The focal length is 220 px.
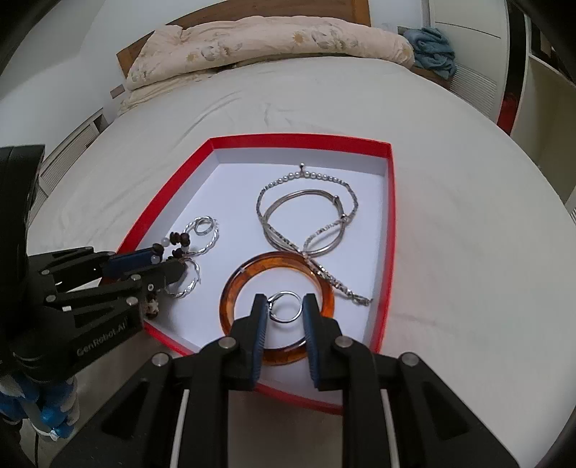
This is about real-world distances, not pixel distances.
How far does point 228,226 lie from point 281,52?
1.06 meters

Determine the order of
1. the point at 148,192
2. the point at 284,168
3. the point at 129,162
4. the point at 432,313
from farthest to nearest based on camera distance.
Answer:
the point at 129,162 > the point at 148,192 > the point at 284,168 > the point at 432,313

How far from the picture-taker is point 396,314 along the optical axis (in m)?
0.13

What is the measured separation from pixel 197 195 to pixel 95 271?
0.457 feet

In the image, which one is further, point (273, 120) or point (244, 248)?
point (273, 120)

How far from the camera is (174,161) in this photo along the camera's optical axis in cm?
30.0

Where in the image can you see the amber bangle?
(234, 288)

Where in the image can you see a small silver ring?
(284, 309)

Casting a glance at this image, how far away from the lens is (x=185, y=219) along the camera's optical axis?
20.8 cm

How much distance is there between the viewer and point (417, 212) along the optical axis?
6.78 inches

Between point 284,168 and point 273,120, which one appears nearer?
point 284,168

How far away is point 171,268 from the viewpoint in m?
0.15

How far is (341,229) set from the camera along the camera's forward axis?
0.17m

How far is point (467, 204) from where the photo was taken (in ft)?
0.55

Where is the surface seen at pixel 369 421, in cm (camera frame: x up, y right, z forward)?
(-4.6, 2.1, 4.0)

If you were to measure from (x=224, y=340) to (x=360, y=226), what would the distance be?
0.433ft

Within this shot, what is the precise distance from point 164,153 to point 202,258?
272 mm

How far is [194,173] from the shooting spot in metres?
0.23

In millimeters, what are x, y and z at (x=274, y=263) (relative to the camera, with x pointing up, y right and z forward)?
(-15, -8, 159)
